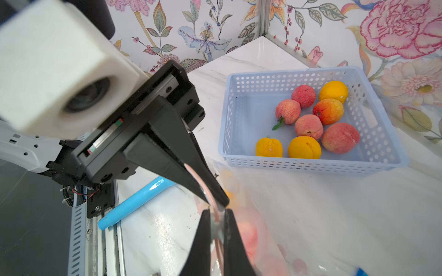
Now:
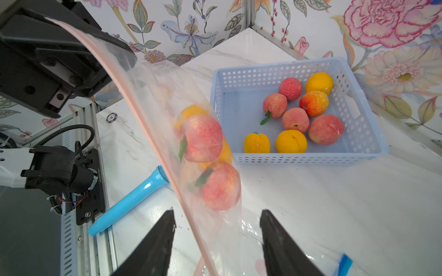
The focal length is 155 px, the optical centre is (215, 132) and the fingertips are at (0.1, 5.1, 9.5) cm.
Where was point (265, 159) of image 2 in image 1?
[277, 164]
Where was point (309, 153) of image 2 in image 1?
[324, 160]
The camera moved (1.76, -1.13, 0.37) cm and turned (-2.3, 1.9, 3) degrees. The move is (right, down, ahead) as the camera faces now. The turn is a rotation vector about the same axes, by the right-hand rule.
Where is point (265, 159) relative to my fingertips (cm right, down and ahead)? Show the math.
In image 1: (277, 164)
Lens distortion: small
Corrected for the turn = (277, 164) rotated by (2.3, -1.9, -3) degrees = (272, 154)
Shift in x = 272 - 265 = 7 px, too small to triangulate
Estimated depth ~ 34.1 cm
Right of the camera ~ 10.9 cm
Down from the camera ~ 5.6 cm
Offset = (right, down, depth) - fingertips = (10.9, 5.6, 34.1) - (0.1, 5.1, 9.5) = (10.8, 0.5, 24.6) cm
Between the fingers? no
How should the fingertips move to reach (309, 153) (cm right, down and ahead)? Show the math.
In image 1: (324, 160)
Lens distortion: small
Corrected for the turn = (324, 160) rotated by (2.3, -1.9, -3) degrees = (317, 148)
Shift in x = 317 - 309 = 8 px, too small to triangulate
Estimated depth ~ 29.6 cm
Right of the camera = (x - centre x) * depth / focal length = (309 - 215) * 29.6 / 155 = 18.0 cm
Down from the camera = (y - centre y) * depth / focal length = (153 - 132) * 29.6 / 155 = 4.0 cm
Offset = (right, down, depth) - fingertips = (18.0, 4.0, 29.6) - (0.1, 5.1, 9.5) = (17.9, -1.1, 20.1) cm
Between the fingers? no
